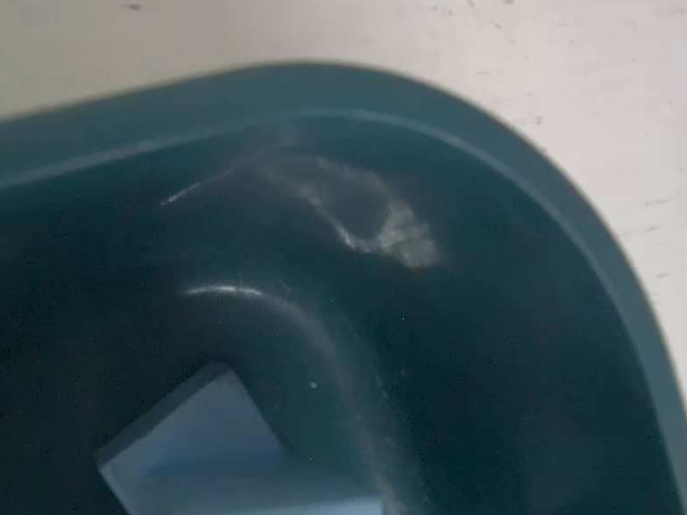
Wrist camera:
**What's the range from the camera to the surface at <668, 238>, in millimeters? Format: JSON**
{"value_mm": 185}

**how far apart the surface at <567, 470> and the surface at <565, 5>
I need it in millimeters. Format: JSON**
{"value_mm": 124}

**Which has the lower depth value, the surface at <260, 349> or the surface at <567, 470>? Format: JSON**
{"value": "surface at <567, 470>"}

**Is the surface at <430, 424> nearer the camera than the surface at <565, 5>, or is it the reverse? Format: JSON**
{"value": "surface at <430, 424>"}

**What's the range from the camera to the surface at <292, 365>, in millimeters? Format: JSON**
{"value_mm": 124}

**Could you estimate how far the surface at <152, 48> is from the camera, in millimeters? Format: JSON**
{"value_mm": 121}

